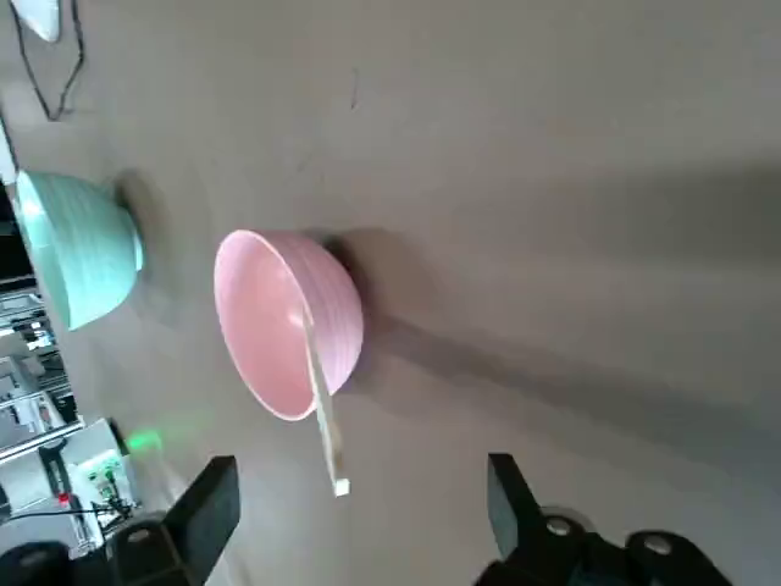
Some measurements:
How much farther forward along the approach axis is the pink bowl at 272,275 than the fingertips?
0.177 metres
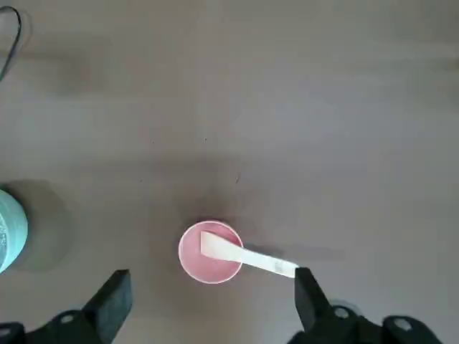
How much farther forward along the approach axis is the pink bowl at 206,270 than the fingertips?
0.356 metres
